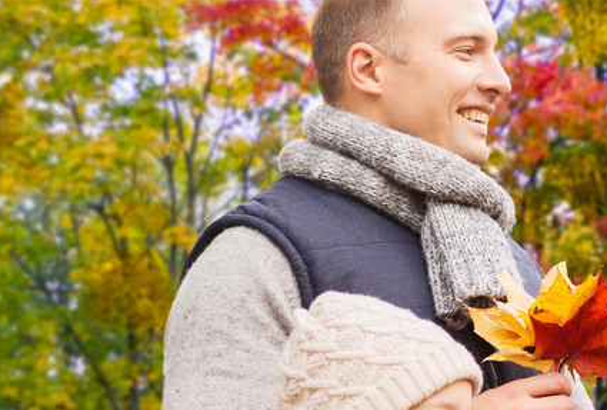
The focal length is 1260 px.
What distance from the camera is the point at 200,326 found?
2.34 m

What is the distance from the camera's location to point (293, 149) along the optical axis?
271 centimetres

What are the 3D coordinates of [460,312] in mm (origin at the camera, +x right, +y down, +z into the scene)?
(301, 206, 2397)

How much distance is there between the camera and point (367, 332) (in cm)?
200

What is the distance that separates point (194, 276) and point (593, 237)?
798 cm

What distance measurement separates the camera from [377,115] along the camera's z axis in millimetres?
2730

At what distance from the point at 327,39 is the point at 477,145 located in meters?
0.42

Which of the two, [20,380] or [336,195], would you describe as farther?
[20,380]

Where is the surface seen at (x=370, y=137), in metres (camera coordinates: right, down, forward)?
(0.14, -0.14, 2.58)

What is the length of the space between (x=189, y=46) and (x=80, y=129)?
170 centimetres

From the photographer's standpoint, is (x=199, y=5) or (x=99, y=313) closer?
(x=199, y=5)

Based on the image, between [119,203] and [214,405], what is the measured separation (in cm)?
1238

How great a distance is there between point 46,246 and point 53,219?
1333 millimetres

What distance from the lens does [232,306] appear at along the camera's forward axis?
2.34 m

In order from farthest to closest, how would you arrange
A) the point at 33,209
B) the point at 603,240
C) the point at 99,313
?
the point at 33,209 > the point at 99,313 > the point at 603,240

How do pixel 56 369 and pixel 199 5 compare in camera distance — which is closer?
pixel 199 5

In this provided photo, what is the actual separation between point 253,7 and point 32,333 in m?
5.99

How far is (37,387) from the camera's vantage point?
14.5 m

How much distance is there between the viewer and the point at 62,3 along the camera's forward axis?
47.8ft

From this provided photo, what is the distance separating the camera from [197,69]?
14.9 meters

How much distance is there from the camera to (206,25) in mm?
12261

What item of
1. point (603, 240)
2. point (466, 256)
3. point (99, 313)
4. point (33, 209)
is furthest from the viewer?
point (33, 209)

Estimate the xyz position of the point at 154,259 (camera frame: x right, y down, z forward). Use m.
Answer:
(-1.60, 0.59, 13.97)
